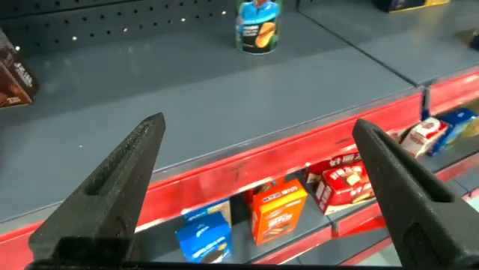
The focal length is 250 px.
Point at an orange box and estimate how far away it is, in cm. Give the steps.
Pixel: (278, 203)
Endpoints: (251, 222), (305, 199)
Apparent span = √((305 − 251)² + (222 − 199)²) = 59 px
Physical span ≈ 11.2 cm
Distance = focal length × physical span / apparent span = 250 × 11.2 / 59 = 47.5 cm
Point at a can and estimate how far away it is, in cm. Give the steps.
Pixel: (258, 12)
Endpoints: (236, 27), (278, 27)
Apparent span = 278 − 236 = 42 px
Physical span ≈ 6.0 cm
Distance = focal length × physical span / apparent span = 250 × 6.0 / 42 = 35.7 cm
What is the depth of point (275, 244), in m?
0.535
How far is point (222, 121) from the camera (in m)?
0.273
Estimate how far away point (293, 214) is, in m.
0.485
